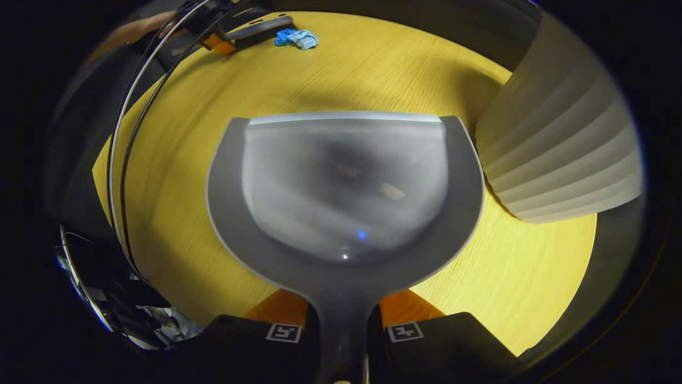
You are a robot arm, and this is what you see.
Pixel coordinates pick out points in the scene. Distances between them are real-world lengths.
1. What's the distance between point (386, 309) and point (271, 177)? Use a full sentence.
The straight-line distance between point (386, 309) and point (271, 177) is 13.7 cm.
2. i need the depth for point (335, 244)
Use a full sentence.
Point (335, 244) sits 14.7 cm from the camera.
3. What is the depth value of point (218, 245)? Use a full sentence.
From the viewpoint of this photo, point (218, 245) is 16.6 cm away.
